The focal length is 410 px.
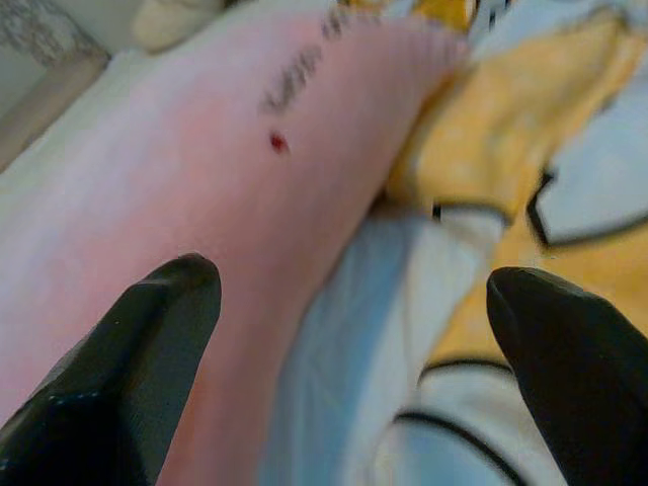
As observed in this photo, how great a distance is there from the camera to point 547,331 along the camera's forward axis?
79mm

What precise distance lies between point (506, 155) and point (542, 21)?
179mm

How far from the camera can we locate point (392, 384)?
195mm

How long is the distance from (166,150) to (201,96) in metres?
0.041

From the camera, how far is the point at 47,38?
1.094 m

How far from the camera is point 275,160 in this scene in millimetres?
185

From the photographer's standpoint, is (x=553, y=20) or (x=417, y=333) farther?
(x=553, y=20)

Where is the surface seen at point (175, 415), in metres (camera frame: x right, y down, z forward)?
(-0.028, 0.034, 0.078)

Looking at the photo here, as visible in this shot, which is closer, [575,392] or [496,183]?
[575,392]

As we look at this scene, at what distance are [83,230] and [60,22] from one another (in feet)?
4.287

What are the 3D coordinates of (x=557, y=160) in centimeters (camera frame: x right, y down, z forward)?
(11.9, -4.0, 20.4)

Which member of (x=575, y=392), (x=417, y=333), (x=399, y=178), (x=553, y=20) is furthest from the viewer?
(x=553, y=20)

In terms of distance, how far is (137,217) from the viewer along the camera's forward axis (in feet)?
0.538

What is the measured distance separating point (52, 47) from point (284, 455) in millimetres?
1307

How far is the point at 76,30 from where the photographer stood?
1.174 meters

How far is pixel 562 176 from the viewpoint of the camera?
195 millimetres

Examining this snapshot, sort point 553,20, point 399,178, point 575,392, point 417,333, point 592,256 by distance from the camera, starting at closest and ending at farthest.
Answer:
point 575,392, point 592,256, point 417,333, point 399,178, point 553,20

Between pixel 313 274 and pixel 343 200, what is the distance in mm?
41

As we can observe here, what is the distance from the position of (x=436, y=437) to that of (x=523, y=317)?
89mm

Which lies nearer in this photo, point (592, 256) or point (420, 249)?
point (592, 256)

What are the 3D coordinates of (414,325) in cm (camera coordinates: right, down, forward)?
(4.7, 4.4, 20.9)

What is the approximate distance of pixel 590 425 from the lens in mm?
68

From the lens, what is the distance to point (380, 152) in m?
0.229
